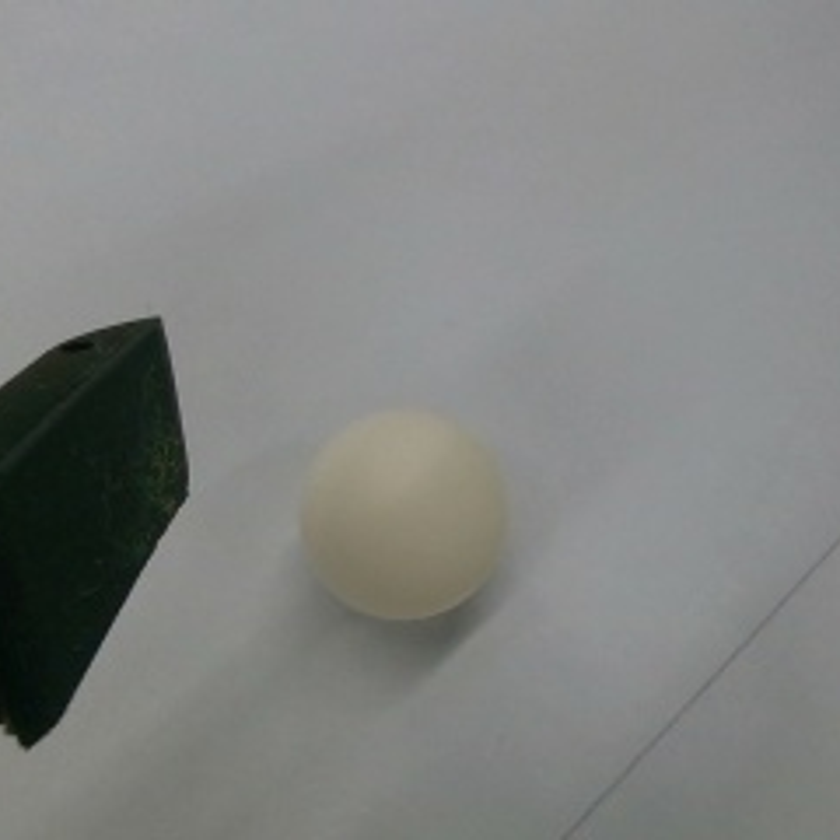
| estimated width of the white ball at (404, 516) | 37 millimetres |
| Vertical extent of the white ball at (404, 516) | 36 millimetres |
